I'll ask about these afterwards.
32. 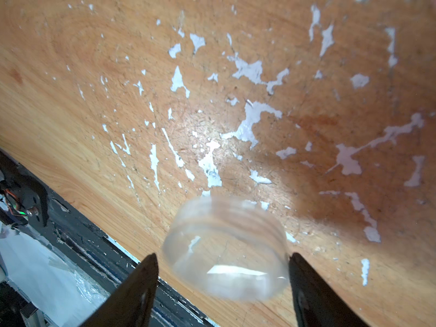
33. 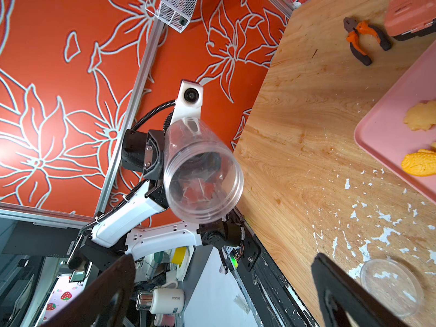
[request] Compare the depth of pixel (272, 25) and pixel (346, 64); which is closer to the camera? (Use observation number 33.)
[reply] pixel (346, 64)
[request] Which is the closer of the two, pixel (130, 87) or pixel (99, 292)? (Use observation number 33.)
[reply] pixel (99, 292)
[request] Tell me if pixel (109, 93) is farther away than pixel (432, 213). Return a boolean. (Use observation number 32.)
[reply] true
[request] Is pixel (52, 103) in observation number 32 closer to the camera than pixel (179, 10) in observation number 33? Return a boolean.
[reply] true
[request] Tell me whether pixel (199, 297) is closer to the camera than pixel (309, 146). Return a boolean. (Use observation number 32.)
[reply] false
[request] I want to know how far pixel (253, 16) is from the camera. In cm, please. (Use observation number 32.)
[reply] 8.5 cm
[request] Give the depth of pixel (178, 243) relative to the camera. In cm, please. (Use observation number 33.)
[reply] 50.5 cm
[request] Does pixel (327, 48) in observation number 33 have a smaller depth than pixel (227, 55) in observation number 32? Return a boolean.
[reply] false
